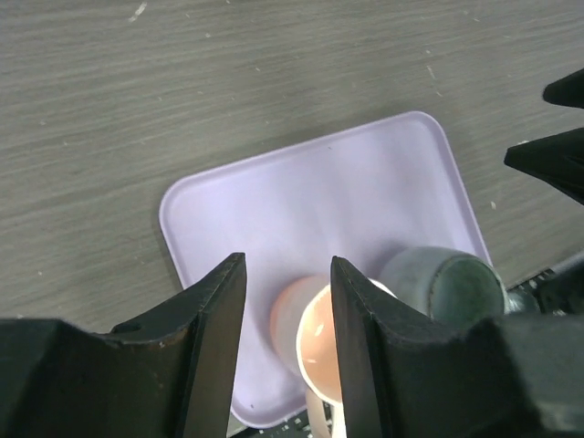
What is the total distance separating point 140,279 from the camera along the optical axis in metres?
0.289

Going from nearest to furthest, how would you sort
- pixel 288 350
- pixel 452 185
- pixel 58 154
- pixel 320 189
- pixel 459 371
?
pixel 459 371 → pixel 288 350 → pixel 58 154 → pixel 320 189 → pixel 452 185

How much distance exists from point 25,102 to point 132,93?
7.9cm

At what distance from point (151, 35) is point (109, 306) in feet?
0.769

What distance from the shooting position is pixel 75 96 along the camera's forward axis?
0.288 meters

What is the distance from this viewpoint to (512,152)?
0.237m

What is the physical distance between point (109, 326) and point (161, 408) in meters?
0.254

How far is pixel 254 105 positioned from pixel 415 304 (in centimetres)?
22.6

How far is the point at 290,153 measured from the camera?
0.338 m

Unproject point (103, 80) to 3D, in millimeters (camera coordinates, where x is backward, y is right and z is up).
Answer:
(-296, -158, 117)

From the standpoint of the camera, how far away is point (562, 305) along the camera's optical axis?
1.377ft

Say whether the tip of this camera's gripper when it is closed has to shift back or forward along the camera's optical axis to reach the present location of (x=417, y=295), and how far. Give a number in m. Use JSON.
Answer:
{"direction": "forward", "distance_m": 0.129}

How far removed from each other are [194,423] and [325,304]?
238mm

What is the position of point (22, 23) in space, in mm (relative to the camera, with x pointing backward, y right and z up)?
(-282, -215, 157)

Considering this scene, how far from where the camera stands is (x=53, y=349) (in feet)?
0.113

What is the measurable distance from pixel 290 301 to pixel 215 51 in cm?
23.6

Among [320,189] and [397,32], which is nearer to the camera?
[320,189]

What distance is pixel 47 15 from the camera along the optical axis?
0.288m

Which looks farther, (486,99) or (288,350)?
(486,99)

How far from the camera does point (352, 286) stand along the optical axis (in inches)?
4.14

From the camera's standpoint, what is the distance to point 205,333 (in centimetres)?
7.9

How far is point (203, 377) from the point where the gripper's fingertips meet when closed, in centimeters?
7.5

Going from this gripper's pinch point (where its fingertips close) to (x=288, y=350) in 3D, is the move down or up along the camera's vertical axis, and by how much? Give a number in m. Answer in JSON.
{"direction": "down", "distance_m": 0.073}

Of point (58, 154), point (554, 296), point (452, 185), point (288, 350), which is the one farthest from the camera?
point (554, 296)

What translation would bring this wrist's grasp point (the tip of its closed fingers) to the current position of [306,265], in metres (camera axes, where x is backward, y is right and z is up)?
(-0.184, 0.015, -0.025)

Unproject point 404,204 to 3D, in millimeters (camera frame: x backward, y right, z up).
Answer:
(-375, 118, 16)

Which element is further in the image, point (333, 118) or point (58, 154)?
point (333, 118)
